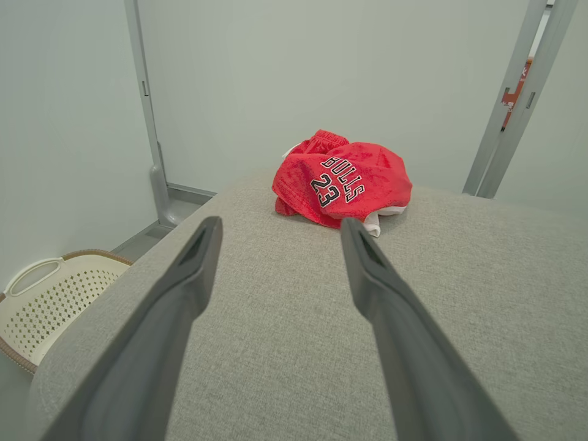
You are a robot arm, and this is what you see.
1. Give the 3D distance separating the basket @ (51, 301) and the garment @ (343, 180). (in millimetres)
667 mm
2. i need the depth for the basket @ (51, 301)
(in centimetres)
63.4 cm
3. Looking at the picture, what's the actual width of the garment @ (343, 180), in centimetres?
16.9 cm
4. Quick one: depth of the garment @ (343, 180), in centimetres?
36.7 cm
